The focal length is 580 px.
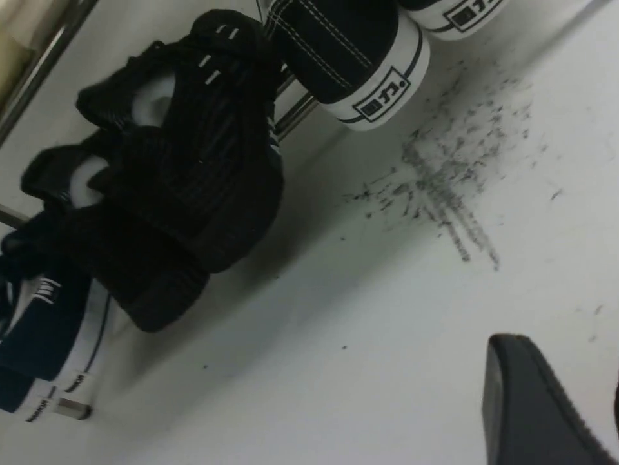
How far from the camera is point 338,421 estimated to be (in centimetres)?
34.9

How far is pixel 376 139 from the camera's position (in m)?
0.46

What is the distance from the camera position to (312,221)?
48.0cm

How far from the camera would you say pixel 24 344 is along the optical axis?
46.8 cm

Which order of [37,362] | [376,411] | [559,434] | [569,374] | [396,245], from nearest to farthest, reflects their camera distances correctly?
[559,434] < [569,374] < [376,411] < [396,245] < [37,362]

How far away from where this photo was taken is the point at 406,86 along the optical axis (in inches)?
12.40

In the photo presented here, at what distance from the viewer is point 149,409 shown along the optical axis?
1.813 ft

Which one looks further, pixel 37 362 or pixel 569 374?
pixel 37 362

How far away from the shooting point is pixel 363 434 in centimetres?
32.9

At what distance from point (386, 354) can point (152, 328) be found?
181 millimetres

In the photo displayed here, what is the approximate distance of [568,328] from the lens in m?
0.26

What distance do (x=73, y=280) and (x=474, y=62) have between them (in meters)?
0.36

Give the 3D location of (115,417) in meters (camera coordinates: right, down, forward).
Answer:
(-0.197, 0.188, 0.606)

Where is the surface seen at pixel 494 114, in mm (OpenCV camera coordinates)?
(117, -74, 366)

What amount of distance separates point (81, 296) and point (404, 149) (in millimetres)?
296

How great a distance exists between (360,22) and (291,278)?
0.22 meters

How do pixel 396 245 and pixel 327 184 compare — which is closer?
pixel 396 245

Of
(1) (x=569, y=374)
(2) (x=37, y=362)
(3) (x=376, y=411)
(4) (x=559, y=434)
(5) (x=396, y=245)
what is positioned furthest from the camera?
(2) (x=37, y=362)

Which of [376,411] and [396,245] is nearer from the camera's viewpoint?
[376,411]

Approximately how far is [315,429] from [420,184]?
0.17 meters

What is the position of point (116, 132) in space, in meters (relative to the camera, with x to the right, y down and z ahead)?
(-0.137, -0.071, 0.429)

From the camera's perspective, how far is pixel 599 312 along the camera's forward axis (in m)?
0.25

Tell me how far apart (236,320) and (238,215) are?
0.16 metres
